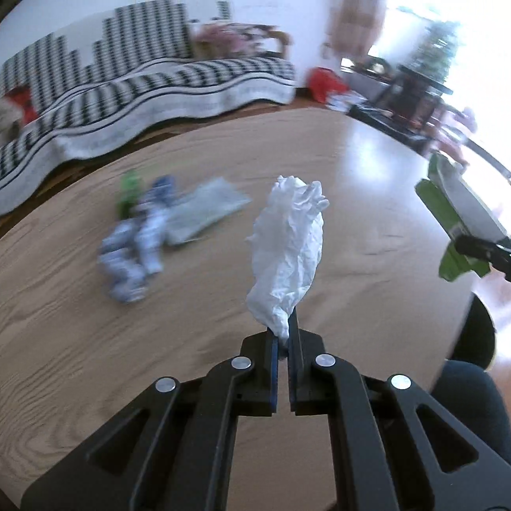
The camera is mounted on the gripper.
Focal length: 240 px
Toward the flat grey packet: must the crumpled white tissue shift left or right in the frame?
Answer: Left.
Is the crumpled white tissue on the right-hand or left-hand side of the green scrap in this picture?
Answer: Right.
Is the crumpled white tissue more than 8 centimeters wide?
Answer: No.
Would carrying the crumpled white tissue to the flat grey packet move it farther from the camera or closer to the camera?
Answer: Farther.
